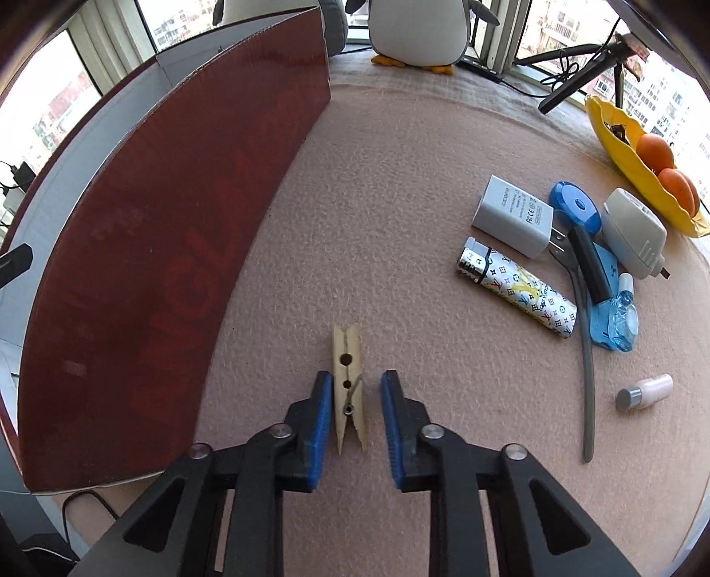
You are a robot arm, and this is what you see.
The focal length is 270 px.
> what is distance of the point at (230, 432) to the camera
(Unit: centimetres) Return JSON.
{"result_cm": 12.1}
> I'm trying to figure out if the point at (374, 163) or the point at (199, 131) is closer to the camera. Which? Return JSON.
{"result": "point at (199, 131)"}
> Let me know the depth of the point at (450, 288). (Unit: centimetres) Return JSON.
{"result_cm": 14.2}
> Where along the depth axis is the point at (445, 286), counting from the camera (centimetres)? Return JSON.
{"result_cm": 14.2}
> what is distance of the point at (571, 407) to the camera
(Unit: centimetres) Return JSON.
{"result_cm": 11.6}
